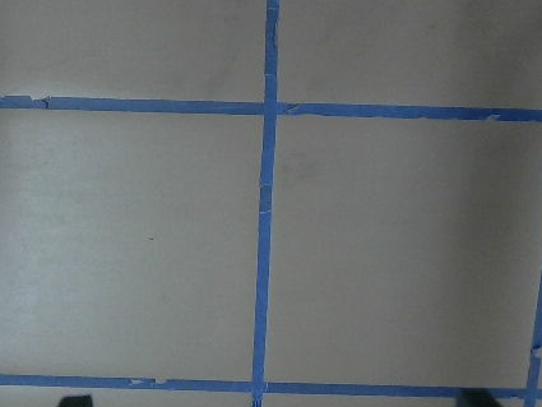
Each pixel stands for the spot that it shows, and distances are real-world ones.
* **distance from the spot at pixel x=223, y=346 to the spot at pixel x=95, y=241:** 14.1 cm
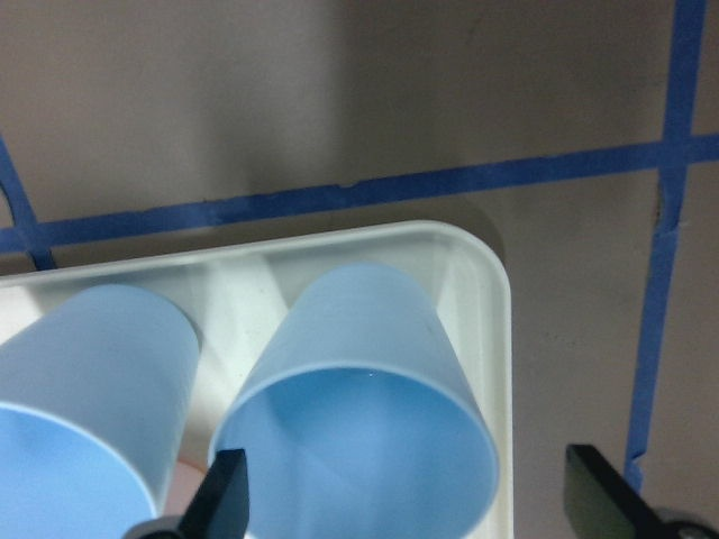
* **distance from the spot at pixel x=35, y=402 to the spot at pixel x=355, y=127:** 12.6 cm
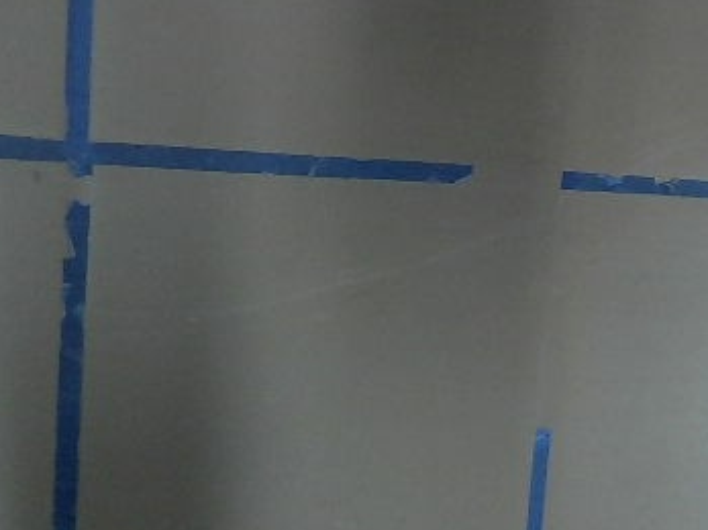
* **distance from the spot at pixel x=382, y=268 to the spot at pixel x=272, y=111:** 9.3 cm
